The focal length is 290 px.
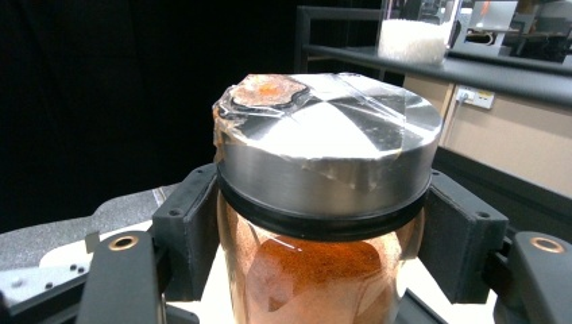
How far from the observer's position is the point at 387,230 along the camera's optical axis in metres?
0.068

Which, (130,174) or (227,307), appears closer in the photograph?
(227,307)

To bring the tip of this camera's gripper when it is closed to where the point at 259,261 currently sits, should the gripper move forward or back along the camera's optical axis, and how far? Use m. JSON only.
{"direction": "back", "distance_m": 0.041}

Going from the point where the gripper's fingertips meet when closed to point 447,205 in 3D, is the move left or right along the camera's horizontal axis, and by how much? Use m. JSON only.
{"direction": "right", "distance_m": 0.034}

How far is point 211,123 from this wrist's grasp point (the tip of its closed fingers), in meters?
1.446

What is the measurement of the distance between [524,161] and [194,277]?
67.91 inches

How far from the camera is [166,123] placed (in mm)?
1369

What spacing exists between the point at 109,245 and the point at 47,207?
156.1 centimetres

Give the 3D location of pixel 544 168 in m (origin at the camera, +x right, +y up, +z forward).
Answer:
(1.163, -0.022, 1.303)

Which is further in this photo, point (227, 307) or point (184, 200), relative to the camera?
point (227, 307)

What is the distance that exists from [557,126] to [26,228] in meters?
2.312

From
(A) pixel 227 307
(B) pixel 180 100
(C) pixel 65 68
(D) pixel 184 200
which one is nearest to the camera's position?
(D) pixel 184 200

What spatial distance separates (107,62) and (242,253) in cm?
132.9

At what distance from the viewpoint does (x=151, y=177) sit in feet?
4.769

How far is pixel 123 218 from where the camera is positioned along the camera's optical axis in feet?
4.395

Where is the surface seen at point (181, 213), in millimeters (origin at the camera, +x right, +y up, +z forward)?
(-25, -12, 71)

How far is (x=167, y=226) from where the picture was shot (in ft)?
0.231

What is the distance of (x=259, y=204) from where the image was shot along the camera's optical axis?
66 mm

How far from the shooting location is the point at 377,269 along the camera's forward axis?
0.231ft

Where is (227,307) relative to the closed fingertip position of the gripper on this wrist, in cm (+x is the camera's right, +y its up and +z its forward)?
(-8.8, -18.9, 28.7)

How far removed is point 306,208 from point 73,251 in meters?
0.524

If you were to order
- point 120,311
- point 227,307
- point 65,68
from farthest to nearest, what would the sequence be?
1. point 65,68
2. point 227,307
3. point 120,311

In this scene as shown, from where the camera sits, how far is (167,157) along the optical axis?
1452mm

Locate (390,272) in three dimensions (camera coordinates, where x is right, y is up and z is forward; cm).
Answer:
(2.6, -2.7, 7.3)

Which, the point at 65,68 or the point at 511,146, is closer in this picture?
the point at 65,68

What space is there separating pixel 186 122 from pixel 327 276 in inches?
57.21

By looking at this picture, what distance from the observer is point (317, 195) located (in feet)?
0.199
